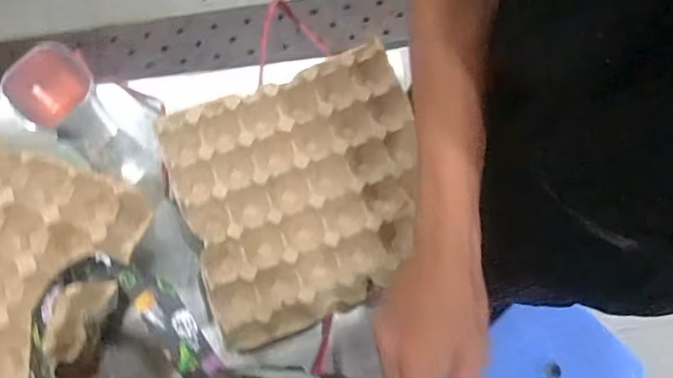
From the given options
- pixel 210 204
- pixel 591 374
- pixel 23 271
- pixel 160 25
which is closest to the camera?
pixel 23 271

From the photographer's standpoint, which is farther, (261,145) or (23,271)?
(261,145)

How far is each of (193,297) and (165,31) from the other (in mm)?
1129

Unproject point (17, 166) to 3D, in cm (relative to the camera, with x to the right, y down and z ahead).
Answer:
(-31.2, -2.2, 53.9)

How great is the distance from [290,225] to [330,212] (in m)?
0.049

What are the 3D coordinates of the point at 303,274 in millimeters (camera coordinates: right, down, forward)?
(-38, 97, 646)

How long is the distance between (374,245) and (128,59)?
118.4cm

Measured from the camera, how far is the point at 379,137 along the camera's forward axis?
0.672m

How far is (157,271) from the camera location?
0.697 metres

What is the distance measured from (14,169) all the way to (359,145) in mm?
373

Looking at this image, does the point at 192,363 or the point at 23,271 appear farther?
the point at 23,271

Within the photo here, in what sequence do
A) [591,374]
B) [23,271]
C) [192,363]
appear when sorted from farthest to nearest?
[591,374] → [23,271] → [192,363]

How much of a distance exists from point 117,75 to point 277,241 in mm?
1105

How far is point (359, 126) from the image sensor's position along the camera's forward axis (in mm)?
686

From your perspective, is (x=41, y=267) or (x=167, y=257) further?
(x=167, y=257)

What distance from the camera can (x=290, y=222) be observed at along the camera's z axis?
0.658 meters

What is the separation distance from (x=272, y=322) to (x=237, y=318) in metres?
0.039

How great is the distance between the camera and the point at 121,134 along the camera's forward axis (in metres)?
0.754

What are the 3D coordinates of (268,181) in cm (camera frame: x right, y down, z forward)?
(-7.9, -0.9, 65.9)

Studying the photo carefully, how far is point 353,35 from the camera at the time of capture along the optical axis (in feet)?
5.367

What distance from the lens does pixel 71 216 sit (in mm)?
520

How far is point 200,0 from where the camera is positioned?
1639 mm

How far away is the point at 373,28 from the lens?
165.7 cm
